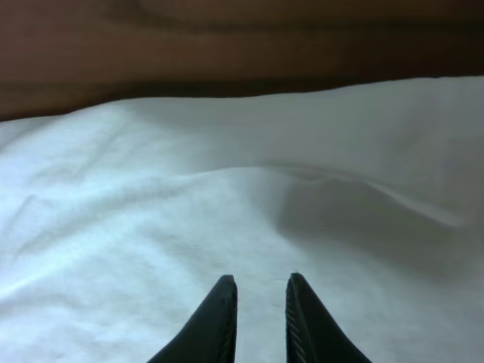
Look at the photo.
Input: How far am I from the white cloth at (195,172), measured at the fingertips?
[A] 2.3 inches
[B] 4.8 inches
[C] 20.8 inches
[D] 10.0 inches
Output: A
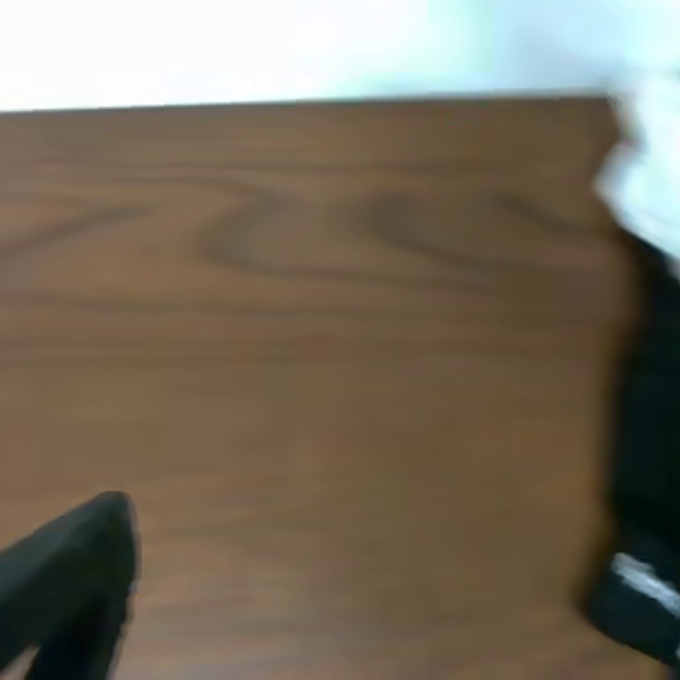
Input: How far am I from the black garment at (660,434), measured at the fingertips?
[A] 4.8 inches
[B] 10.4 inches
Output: B
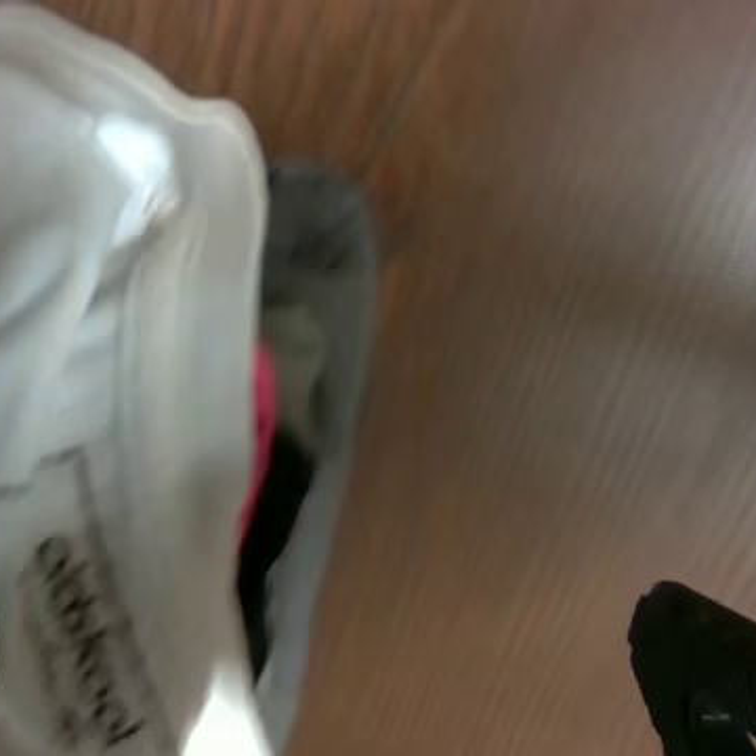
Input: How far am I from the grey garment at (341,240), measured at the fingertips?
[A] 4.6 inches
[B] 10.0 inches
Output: A
